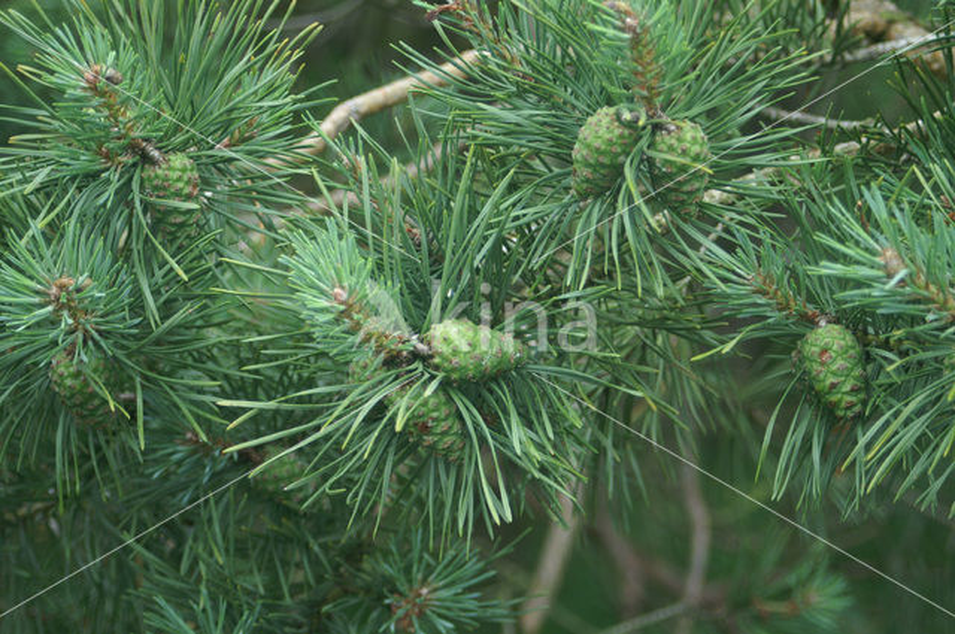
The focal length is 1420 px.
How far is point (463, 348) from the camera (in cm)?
52.2
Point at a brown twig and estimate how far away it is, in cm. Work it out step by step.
Position in the image: (384, 100)
Edges: (294, 148), (479, 52)
Size in the image = √((479 - 294)² + (148 - 52)²) = 208 px
Real size ≈ 11.0 cm
Distance = focal length · real size / size in the image = 1420 · 11.0 / 208 = 75.1 cm
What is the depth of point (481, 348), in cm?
52.6
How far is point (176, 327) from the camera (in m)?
0.603
